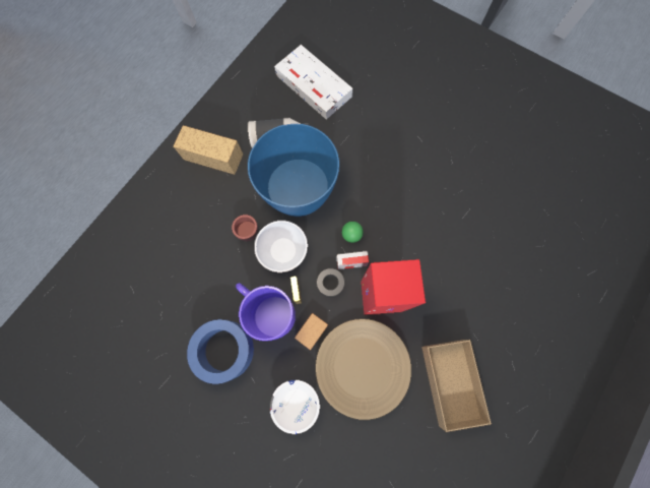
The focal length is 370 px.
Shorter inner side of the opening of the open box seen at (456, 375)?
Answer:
7.6 cm
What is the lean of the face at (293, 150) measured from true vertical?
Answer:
14 deg
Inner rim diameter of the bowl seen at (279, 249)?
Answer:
9.7 cm
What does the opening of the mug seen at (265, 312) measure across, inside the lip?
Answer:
8.5 cm
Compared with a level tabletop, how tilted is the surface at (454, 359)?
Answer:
0 deg
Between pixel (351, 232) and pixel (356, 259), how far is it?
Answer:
5.6 cm
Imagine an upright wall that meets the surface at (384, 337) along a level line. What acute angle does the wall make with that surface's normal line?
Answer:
22 deg
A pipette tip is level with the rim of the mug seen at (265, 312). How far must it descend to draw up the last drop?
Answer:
10.3 cm
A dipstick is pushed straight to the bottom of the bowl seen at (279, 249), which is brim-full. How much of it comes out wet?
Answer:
3.7 cm
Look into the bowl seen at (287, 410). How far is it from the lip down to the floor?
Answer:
3.2 cm
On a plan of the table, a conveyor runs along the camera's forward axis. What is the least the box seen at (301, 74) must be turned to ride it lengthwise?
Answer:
42 deg
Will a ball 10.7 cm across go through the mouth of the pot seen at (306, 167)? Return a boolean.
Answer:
true
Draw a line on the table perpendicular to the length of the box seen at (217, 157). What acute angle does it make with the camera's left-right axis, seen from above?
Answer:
70 deg
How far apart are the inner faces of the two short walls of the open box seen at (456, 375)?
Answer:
13.8 cm
